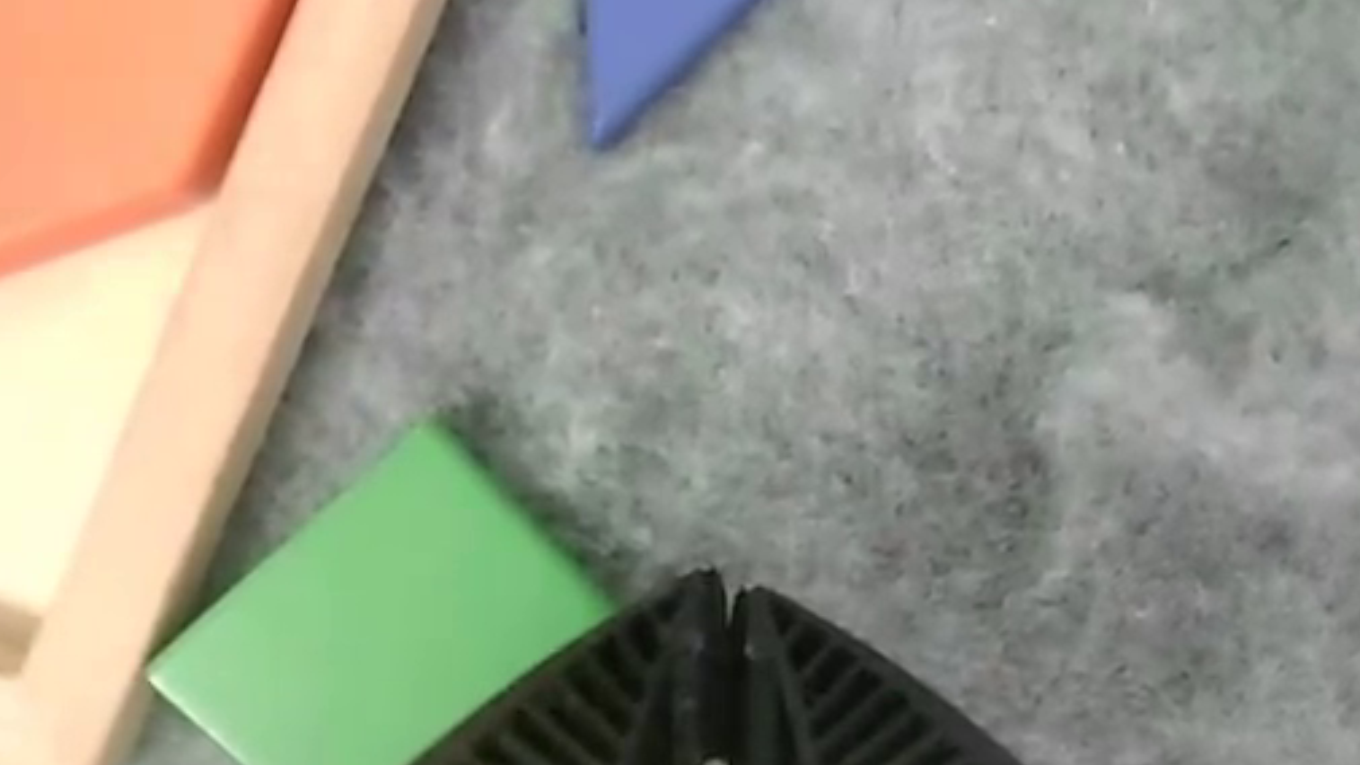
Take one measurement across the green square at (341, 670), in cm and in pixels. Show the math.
True size ≈ 3.5 cm
Edges: (239, 760), (524, 510)
Size in the image = √((524 - 239)² + (760 - 510)²) = 379 px
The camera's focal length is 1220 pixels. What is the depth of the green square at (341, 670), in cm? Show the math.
Depth = focal length × true size / size in the image = 1220 × 3.5 / 379 = 11.3 cm
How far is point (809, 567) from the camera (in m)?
0.132
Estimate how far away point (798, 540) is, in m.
0.131
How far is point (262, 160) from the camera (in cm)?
11.5
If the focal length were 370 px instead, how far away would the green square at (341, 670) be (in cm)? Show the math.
Depth = focal length × true size / size in the image = 370 × 3.5 / 379 = 3.4 cm
